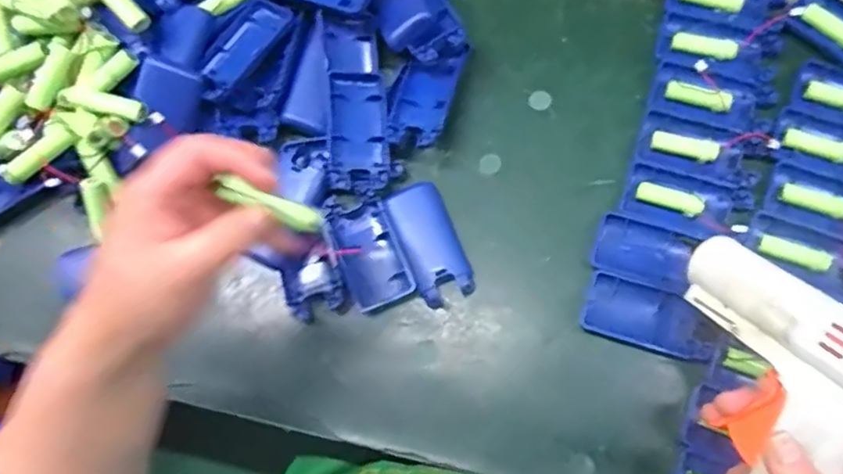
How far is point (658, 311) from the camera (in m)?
0.432
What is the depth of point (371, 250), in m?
0.456
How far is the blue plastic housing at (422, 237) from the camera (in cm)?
46.0
